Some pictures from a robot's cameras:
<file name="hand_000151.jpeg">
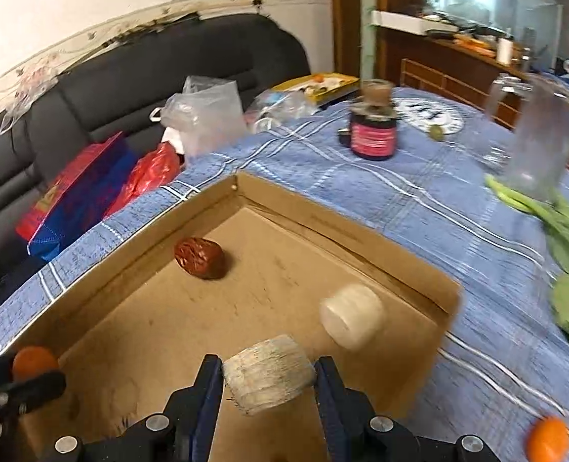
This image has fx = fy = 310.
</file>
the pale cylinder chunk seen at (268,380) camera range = 101 mm
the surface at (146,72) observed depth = 859 mm
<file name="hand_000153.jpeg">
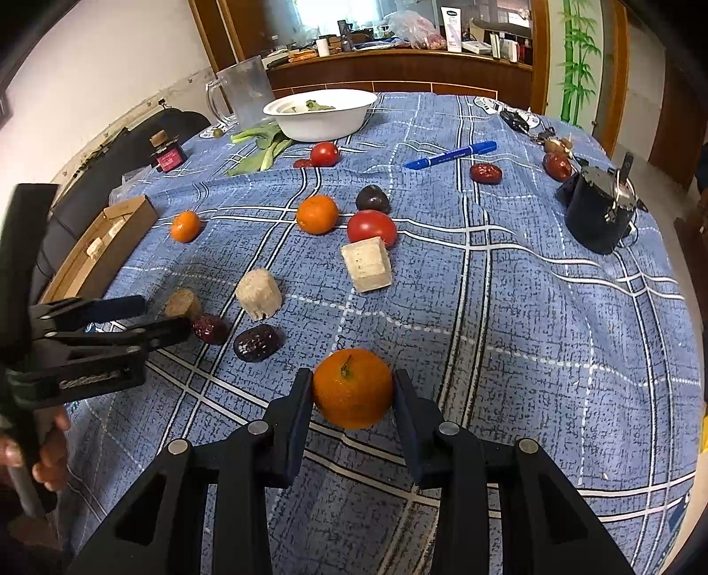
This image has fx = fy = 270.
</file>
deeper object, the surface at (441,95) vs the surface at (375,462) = the surface at (441,95)
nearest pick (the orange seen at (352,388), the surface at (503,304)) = the orange seen at (352,388)
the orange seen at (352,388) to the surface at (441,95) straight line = 526 mm
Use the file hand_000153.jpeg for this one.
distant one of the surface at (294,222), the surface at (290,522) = the surface at (294,222)
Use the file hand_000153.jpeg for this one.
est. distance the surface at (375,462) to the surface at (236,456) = 73 mm
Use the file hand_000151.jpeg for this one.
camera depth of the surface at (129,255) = 213 mm
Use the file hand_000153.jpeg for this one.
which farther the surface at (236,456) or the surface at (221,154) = the surface at (221,154)
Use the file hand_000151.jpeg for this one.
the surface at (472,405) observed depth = 146 mm
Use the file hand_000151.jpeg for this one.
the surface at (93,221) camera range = 600 mm
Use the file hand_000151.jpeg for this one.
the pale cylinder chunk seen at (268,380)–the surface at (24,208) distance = 1028 mm
